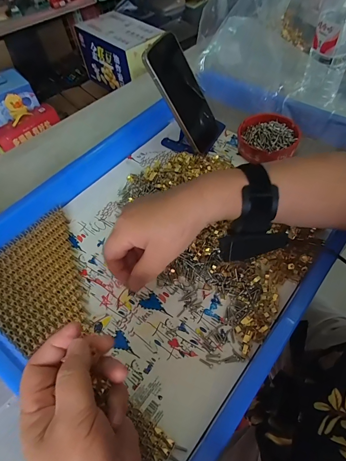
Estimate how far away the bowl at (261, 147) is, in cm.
45.7
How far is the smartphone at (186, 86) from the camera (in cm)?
43.1
